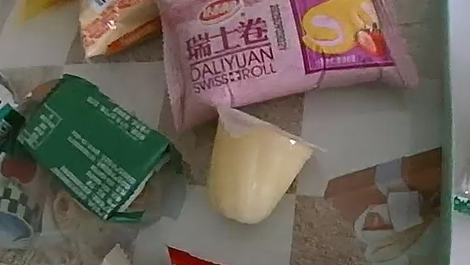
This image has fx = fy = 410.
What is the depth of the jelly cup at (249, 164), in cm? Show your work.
Physical size ≈ 3.8 cm
Opposite edges: (224, 215), (270, 123)
Apparent size = √((270 - 224)² + (215 - 123)²) = 103 px
Depth = focal length × physical size / apparent size = 410 × 3.8 / 103 = 15.1 cm
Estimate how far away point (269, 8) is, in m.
0.152
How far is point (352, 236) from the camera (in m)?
0.164
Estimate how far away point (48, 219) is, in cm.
17.7
